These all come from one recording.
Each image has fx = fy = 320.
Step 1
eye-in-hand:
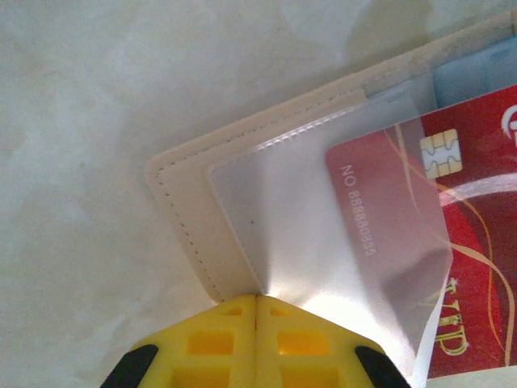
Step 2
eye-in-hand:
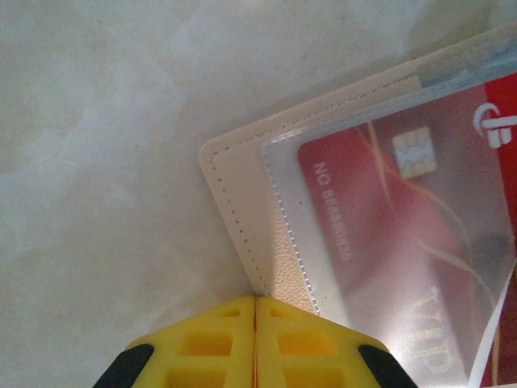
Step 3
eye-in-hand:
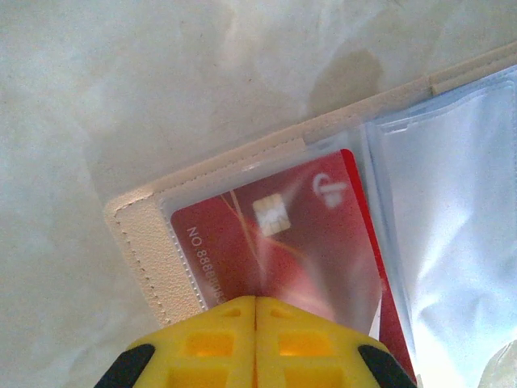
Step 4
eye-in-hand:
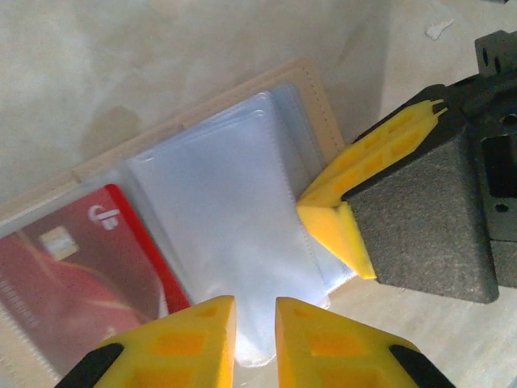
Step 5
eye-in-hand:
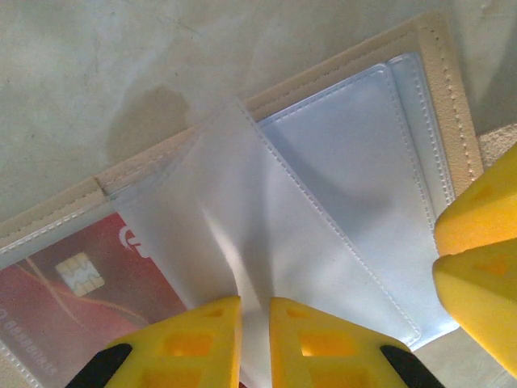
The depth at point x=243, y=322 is 0.095 m.
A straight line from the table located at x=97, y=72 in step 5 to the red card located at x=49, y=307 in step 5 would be 0.069 m long.
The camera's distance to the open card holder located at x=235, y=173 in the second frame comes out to 0.084 m.
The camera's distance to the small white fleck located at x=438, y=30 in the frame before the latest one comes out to 0.154 m.
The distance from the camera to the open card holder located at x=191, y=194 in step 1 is 0.085 m.
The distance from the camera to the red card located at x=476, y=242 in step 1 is 0.085 m.
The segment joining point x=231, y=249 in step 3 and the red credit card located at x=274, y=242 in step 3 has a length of 0.013 m.
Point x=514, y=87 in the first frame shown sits 0.071 m from the camera.
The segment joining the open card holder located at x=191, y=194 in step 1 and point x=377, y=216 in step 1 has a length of 0.050 m.
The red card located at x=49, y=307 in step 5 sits 0.093 m from the camera.
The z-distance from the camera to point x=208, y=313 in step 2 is 0.079 m.
